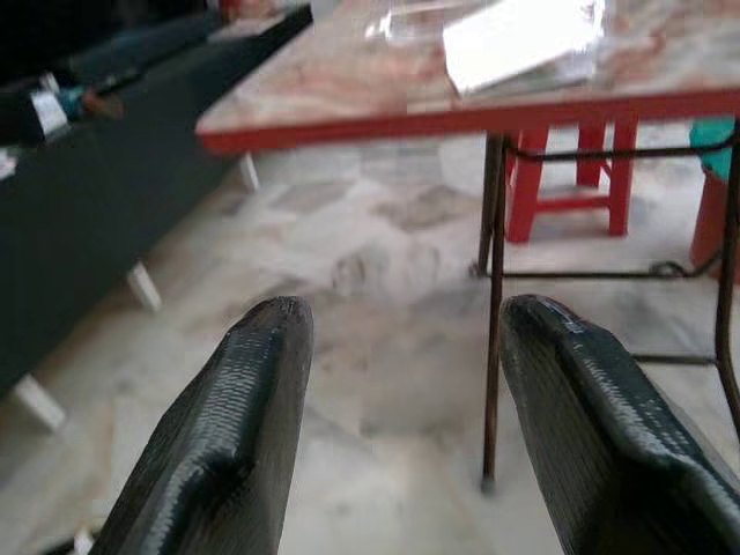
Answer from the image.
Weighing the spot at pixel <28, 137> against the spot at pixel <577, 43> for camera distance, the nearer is the spot at pixel <577, 43>.
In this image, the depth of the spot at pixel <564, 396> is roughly 0.070 m.
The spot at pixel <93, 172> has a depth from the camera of 0.957 m.
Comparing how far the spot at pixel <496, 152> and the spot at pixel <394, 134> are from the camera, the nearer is the spot at pixel <394, 134>.
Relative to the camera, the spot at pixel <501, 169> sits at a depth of 0.735 m.
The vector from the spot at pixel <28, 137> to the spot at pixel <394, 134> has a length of 0.885 m.
